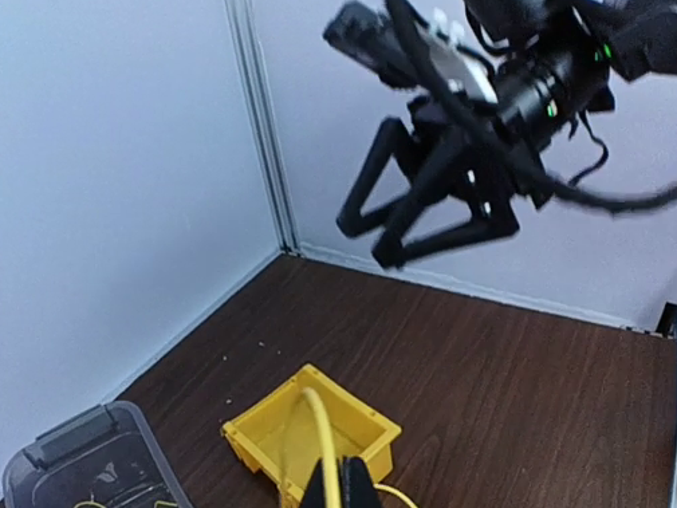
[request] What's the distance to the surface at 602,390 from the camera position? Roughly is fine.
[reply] In camera coordinates, the surface at 602,390 has a depth of 48 centimetres.
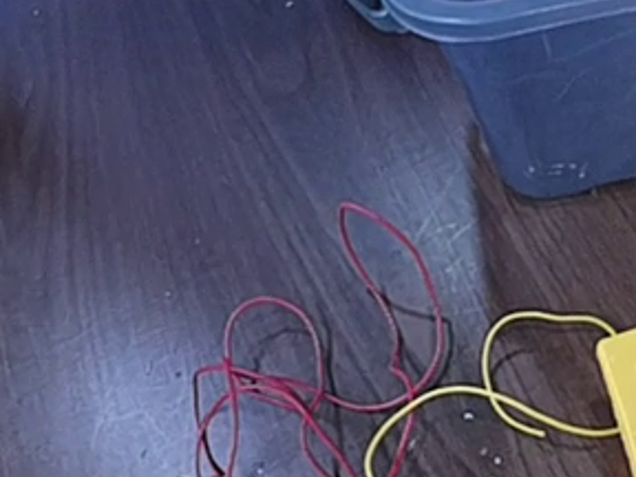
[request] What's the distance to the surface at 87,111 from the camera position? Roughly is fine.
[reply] In camera coordinates, the surface at 87,111 has a depth of 47 centimetres.
